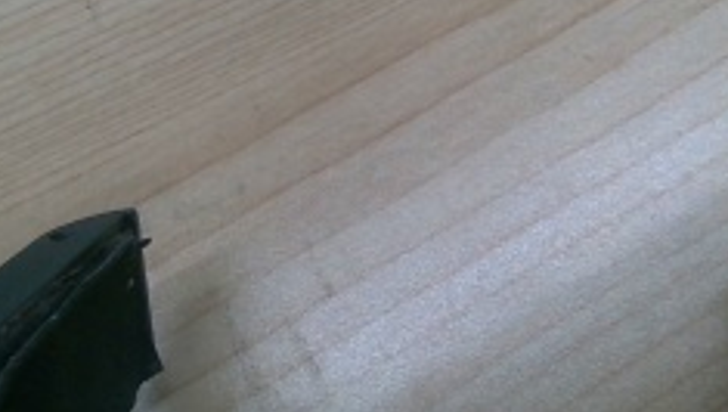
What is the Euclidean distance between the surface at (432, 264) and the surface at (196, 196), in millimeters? Just about 43 mm.
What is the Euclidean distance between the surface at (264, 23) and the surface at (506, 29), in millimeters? Just about 46 mm.
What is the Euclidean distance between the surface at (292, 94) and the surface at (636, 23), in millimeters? Just about 64 mm.
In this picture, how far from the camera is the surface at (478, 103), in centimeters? That's 12 cm.
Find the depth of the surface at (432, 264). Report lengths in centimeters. The depth is 11 cm.
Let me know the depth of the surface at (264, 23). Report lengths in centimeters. 13 cm.
